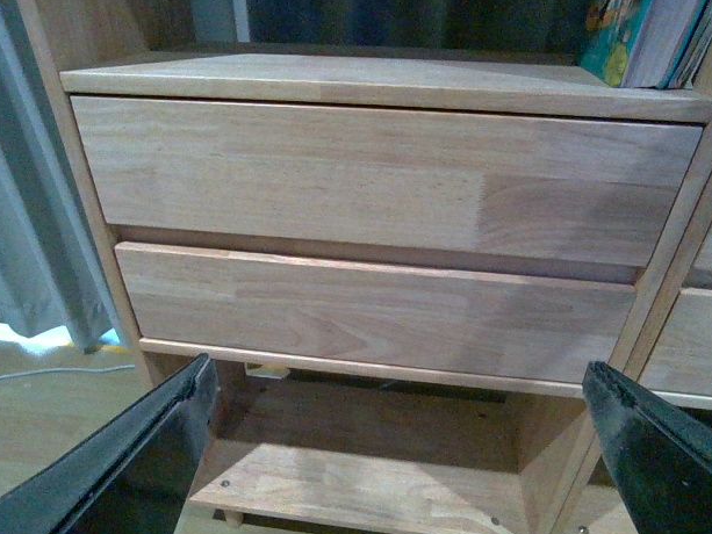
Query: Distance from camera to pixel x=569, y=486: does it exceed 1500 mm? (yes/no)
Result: No.
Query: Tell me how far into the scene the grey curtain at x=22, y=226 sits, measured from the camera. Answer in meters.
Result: 1.058
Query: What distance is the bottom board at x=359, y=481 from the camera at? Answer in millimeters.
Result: 787
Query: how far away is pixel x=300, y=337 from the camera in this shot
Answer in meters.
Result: 0.535
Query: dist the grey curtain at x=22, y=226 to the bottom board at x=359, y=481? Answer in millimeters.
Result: 938
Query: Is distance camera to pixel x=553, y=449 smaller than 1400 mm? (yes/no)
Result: Yes.
